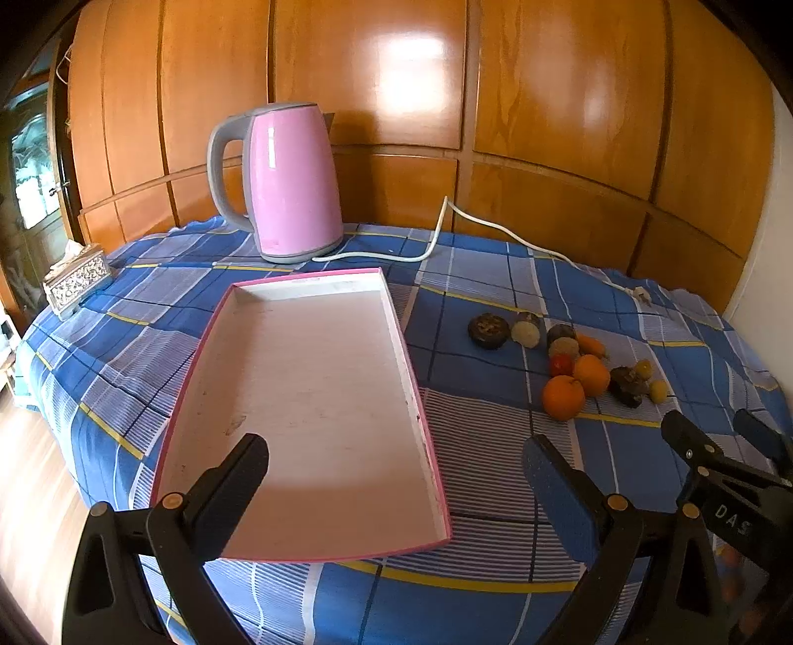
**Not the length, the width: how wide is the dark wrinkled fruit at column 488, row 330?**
~3.8 cm

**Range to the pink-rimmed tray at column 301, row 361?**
~26.9 cm

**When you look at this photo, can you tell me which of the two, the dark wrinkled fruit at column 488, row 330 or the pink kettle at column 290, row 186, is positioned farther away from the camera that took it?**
the pink kettle

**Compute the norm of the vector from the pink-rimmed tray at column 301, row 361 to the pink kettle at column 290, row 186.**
~25.4 cm

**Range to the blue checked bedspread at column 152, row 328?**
~31.6 cm

